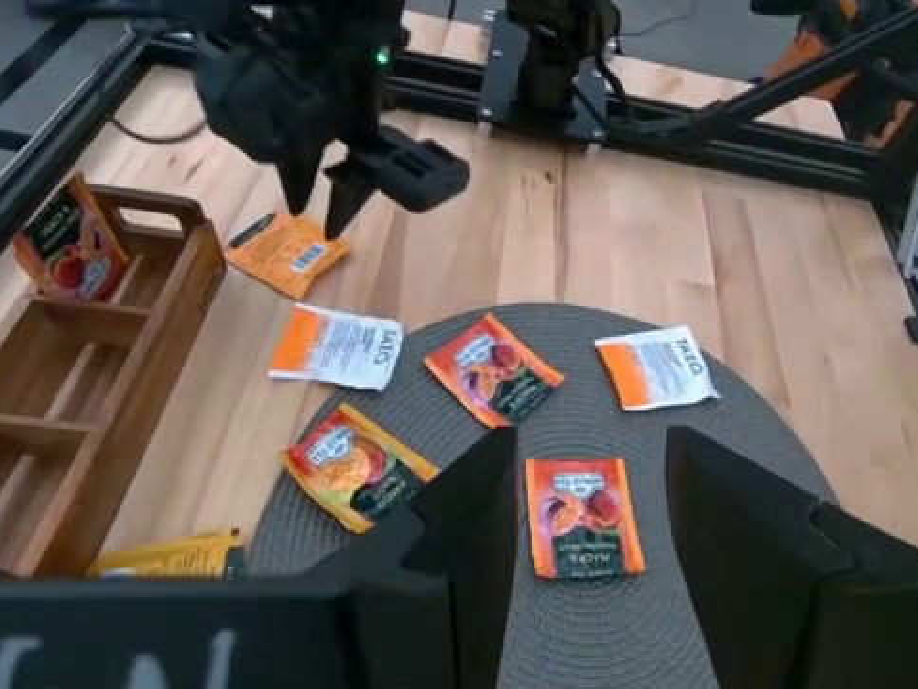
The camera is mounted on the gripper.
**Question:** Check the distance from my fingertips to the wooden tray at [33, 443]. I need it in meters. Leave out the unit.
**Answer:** 0.355

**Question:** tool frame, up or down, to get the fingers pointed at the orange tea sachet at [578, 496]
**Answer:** down

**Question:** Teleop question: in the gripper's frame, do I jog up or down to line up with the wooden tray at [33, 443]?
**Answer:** down

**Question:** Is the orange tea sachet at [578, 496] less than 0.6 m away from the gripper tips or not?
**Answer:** yes

